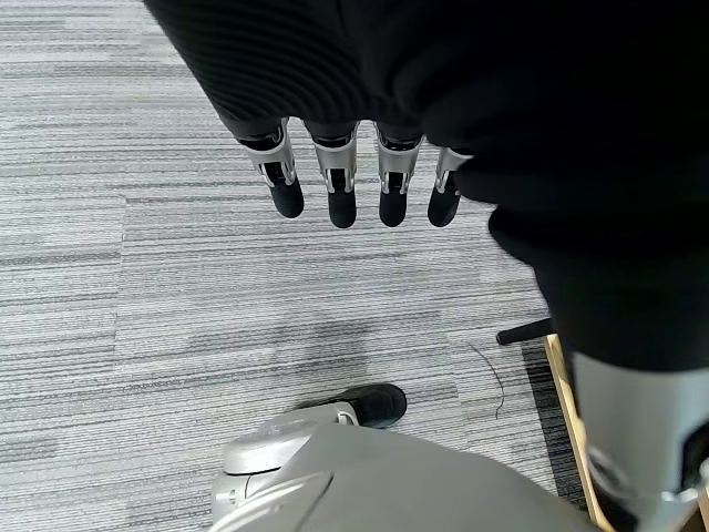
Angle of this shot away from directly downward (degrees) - 22 deg
